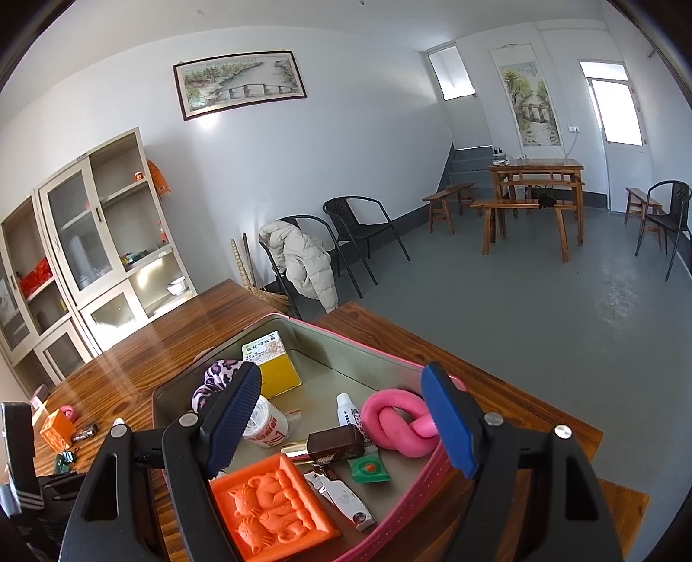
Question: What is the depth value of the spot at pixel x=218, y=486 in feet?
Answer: 0.4 ft

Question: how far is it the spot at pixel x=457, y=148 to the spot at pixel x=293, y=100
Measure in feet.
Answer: 9.3 ft

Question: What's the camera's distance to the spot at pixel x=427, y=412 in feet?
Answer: 0.5 ft

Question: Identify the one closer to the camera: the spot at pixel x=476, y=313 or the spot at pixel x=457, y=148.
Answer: the spot at pixel x=476, y=313

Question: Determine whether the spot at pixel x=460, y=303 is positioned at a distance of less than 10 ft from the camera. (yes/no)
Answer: yes

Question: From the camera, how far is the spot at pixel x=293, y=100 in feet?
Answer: 6.4 ft

